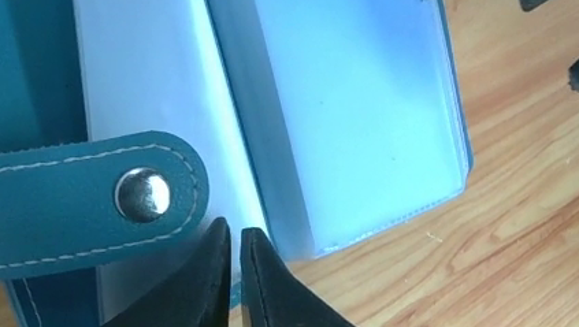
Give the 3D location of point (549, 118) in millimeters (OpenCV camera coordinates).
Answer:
(104, -18, 246)

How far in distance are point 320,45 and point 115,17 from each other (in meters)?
0.056

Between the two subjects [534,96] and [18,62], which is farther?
[534,96]

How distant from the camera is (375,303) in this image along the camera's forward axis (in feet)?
0.663

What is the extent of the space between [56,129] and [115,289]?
36 mm

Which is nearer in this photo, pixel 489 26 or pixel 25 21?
pixel 25 21

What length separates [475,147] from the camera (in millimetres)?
223

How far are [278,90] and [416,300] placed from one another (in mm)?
100

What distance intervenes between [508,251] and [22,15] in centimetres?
19.6

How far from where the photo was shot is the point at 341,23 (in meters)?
0.161

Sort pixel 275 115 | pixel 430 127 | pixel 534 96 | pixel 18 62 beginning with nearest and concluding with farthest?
pixel 18 62 < pixel 275 115 < pixel 430 127 < pixel 534 96

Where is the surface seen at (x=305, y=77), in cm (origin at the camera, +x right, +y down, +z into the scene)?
(0.4, -2.3, 15.8)

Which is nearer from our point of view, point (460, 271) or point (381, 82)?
point (381, 82)

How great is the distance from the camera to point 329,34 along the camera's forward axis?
0.524ft

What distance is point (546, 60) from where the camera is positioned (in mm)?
242

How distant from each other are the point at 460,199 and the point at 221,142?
10.7cm

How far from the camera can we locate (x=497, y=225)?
0.233 meters

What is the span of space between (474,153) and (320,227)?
8.6cm

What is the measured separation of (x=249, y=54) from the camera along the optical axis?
0.503ft

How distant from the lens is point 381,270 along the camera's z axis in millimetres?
203

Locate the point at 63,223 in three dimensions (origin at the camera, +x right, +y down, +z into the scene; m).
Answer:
(-0.040, 0.011, 0.102)

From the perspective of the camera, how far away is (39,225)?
10.1 cm

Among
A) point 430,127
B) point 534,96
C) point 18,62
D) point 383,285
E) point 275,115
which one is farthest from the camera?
point 534,96
